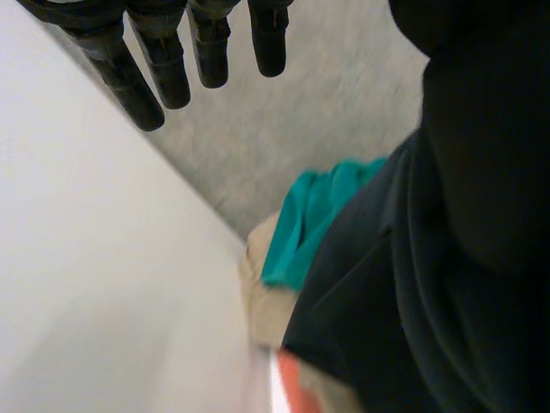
Depth estimate for the spot at (58, 105), please. Round it.
Approx. 43 centimeters
Depth estimate for the spot at (8, 258), please. Round it.
Approx. 27 centimeters
Depth estimate for the spot at (200, 202), please. Round it.
Approx. 60 centimeters
Depth estimate for the spot at (208, 272), please. Round it.
Approx. 50 centimeters
Depth estimate for the spot at (391, 126), please. Round it.
Approx. 58 centimeters
Depth estimate for the spot at (237, 8), please. Round it.
Approx. 51 centimeters
